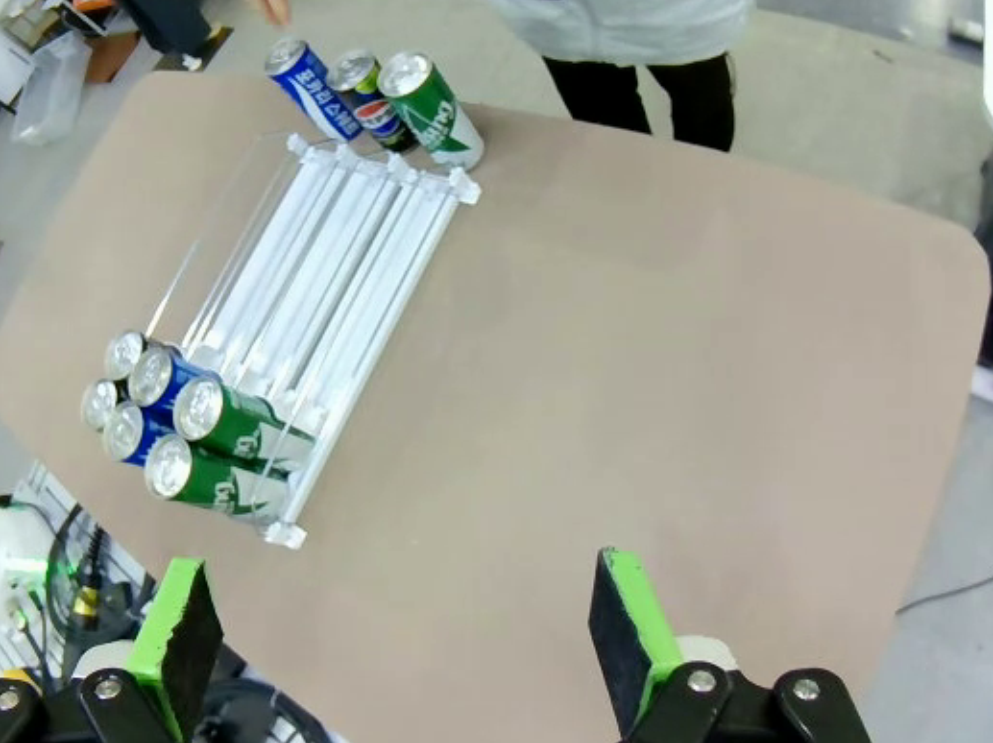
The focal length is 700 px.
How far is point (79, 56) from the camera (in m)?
2.875
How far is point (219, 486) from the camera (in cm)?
54.7
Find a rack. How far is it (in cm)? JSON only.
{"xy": [292, 323], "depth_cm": 69.8}
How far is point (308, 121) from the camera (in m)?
0.804
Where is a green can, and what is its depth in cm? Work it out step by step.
Position in the image: (425, 102)
Edge pixels: (411, 128), (454, 96)
Apparent span = √((454 - 411)² + (128 - 96)²) = 54 px
True span ≈ 4.8 cm
Depth = focal length × true span / apparent span = 700 × 4.8 / 54 = 62.2 cm
